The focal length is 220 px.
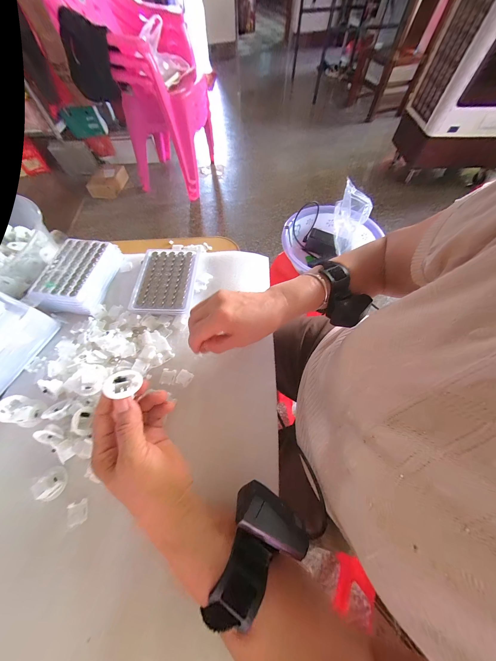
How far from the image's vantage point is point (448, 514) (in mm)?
141

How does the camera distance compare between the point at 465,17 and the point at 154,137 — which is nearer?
the point at 465,17

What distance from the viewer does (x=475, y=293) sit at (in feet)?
0.532

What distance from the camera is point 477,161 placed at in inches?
69.05

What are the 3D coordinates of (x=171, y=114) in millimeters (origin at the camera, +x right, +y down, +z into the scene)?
(-448, -1267, 1306)

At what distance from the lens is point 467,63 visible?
1168 mm

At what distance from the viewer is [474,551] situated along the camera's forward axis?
4.96 inches

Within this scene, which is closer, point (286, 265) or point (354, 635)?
point (354, 635)

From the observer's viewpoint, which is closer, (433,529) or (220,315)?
(433,529)

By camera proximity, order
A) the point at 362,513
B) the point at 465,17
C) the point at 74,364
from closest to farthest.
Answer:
1. the point at 362,513
2. the point at 74,364
3. the point at 465,17

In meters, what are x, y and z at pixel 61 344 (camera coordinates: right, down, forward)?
(-0.278, 0.021, 0.332)

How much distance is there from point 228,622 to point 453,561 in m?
0.166

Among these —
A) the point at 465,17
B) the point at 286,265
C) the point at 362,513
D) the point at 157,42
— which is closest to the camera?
the point at 362,513

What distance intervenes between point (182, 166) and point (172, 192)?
9.39 inches

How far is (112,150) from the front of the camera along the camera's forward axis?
6.425 feet

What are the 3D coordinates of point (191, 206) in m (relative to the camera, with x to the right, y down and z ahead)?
(-0.428, -0.940, 1.681)

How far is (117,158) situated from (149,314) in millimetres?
2499

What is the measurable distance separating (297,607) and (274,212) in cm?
180.7

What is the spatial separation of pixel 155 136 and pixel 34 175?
1.118m

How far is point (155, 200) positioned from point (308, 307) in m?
1.860

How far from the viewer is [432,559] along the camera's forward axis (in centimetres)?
13.6

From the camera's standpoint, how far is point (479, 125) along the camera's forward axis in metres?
1.466

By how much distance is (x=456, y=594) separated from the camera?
124mm
